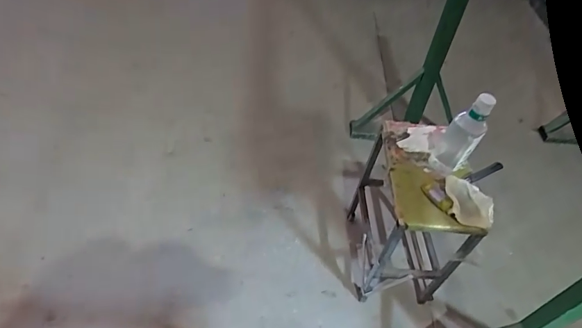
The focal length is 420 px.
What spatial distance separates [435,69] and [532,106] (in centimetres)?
72.8

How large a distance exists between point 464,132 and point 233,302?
895 mm

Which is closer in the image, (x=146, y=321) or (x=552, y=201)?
(x=146, y=321)

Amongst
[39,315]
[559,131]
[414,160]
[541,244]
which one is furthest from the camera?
[559,131]

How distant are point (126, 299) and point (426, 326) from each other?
3.284ft

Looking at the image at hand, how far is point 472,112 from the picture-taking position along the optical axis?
37.20 inches

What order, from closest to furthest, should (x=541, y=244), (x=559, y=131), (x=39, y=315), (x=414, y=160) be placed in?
(x=414, y=160) < (x=39, y=315) < (x=541, y=244) < (x=559, y=131)

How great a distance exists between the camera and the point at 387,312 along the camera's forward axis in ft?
4.414

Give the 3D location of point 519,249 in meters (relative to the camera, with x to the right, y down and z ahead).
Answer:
(0.829, 0.308, 1.511)

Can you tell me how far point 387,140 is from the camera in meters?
1.171

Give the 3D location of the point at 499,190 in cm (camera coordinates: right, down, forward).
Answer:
(97.8, 12.2, 195.6)

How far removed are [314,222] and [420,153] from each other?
55.0 centimetres

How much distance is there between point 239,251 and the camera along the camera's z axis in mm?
1478

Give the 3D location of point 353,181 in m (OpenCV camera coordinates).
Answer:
(0.258, 0.073, 1.710)

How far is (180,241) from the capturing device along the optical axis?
1.506 meters

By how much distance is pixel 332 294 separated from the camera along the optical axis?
1.391m

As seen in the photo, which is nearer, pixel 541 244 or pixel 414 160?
pixel 414 160

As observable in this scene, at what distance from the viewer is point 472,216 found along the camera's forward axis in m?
0.991

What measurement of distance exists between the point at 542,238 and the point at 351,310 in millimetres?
735

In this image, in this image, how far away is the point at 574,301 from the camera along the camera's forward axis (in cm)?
81.6

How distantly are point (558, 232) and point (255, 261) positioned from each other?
106.2 cm

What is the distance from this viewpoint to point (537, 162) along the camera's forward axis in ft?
6.349
